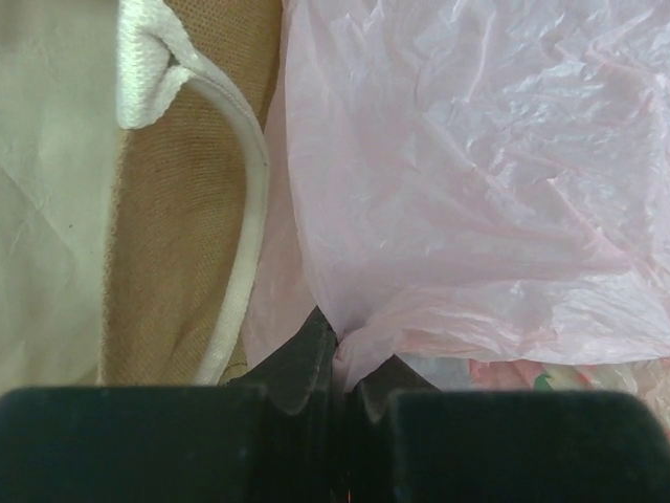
lens-to-spot at (233,102) distance: 18 centimeters
the spot at (38,167) depth (from camera): 29 centimeters
the spot at (448,250) observed depth: 19 centimeters
the spot at (557,287) camera range: 20 centimeters
farther from viewpoint the spot at (172,217) vs the spot at (47,173): the spot at (47,173)
